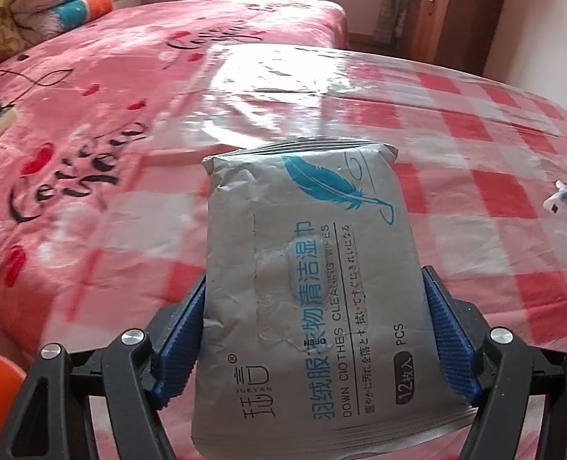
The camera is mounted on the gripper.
The z-distance from the camera to pixel 452,18 is 111 centimetres.
The camera sees pixel 338,316 at a depth of 10 centimetres.
From the lens, pixel 550,81 is about 75 centimetres away.
Along the camera's viewing axis, pixel 375,443 is 8 centimetres out.
From the viewpoint, pixel 66,61 is farther than pixel 488,339 by approximately 69 centimetres.
